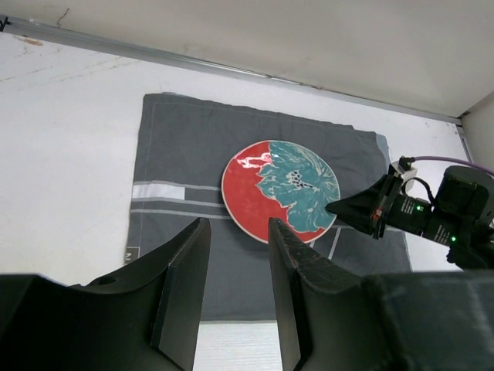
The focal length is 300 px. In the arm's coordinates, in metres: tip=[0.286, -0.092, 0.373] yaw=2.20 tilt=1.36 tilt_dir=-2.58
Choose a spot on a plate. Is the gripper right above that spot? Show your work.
Plate: at (282, 189)
Going straight down, the gripper lands at: (176, 300)
Error right in the image ≈ 0.172 m
Error up in the image ≈ 0.197 m
Image right, in the arm's axes = (cos(yaw), sin(yaw)) = (cos(2.20), sin(2.20)) = (-0.589, 0.808)
Image up, in the arm's axes = (-sin(yaw), cos(yaw)) = (-0.808, -0.589)
Move = error right * image right + error up * image up = 0.172 * (-0.589, 0.808) + 0.197 * (-0.808, -0.589) = (-0.260, 0.023) m
New position = tip + move = (0.286, -0.092) + (-0.260, 0.023) = (0.026, -0.069) m
Length of the move = sqrt((-0.260)^2 + 0.023^2) = 0.261 m
Lined up (within 0.02 m)? 0.261 >= 0.02, so no
